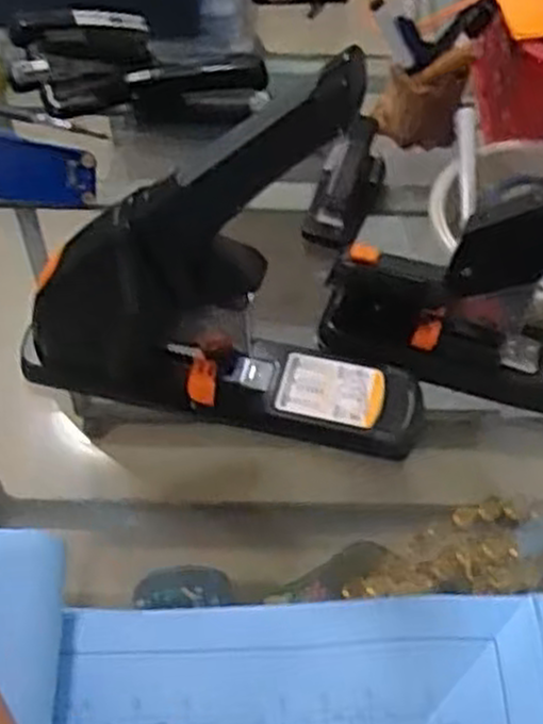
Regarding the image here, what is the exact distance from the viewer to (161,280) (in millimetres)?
615

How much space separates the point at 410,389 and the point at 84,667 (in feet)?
1.108

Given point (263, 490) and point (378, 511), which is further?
point (263, 490)

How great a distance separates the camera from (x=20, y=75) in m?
0.998

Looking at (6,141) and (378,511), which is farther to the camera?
(378,511)

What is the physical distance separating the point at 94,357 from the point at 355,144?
1.163 feet

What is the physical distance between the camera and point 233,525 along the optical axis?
4.798ft

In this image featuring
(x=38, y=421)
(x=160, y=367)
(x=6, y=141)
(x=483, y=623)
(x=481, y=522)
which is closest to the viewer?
(x=483, y=623)

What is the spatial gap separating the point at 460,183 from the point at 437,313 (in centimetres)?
13.4

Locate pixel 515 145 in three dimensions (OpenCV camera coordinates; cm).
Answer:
(23.1, -20.0, 83.2)

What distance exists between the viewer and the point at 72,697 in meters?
0.515

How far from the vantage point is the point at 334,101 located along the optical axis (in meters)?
0.481

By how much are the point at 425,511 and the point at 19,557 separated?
3.236 feet

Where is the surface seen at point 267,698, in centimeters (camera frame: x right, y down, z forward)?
(-0.2, 21.4, 51.2)

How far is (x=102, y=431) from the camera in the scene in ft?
5.864

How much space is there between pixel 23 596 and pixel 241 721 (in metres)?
0.164

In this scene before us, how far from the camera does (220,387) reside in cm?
68.7

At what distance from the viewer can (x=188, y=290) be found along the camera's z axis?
2.036ft

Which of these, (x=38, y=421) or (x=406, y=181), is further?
(x=38, y=421)

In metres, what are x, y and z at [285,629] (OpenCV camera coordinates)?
(0.010, 0.178, 0.542)

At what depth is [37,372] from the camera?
2.299ft

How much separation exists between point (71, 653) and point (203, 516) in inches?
36.54

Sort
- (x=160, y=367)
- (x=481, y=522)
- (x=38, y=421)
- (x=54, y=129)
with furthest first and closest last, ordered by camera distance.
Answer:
(x=38, y=421)
(x=481, y=522)
(x=54, y=129)
(x=160, y=367)
